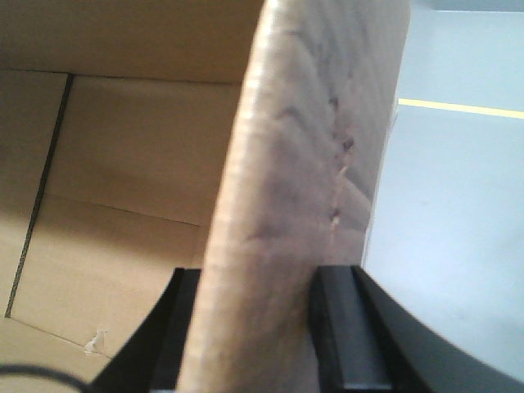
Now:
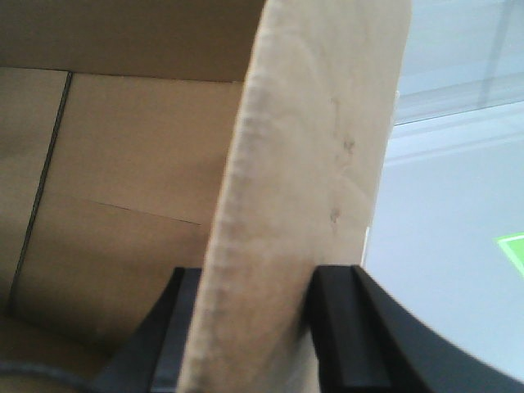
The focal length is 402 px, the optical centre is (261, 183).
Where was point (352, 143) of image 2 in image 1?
[351, 143]
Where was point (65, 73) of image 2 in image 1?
[65, 75]
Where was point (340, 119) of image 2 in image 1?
[338, 117]
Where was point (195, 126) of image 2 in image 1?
[194, 127]
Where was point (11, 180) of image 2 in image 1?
[11, 182]
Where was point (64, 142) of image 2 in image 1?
[64, 143]
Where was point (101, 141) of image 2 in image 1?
[101, 142]
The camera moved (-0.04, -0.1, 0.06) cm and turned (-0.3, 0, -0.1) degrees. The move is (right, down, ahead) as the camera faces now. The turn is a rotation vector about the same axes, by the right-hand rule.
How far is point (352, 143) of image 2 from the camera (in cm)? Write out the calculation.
Match in image 1: (351, 143)
Lens distortion: small
Without the rotation = (351, 143) rotated by (0.3, 0, 0.1) degrees = (351, 141)
Disparity in y = 141 - 143 = -2 px, too small to triangulate
Depth by eye ≈ 12.8 cm
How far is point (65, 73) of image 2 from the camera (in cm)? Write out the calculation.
Match in image 1: (65, 75)
Lens distortion: small
Without the rotation = (65, 75) rotated by (0.3, 0, 0.1) degrees = (65, 72)
Disparity in y = 72 - 73 = -1 px, too small to triangulate
Depth by eye ≈ 41.8 cm
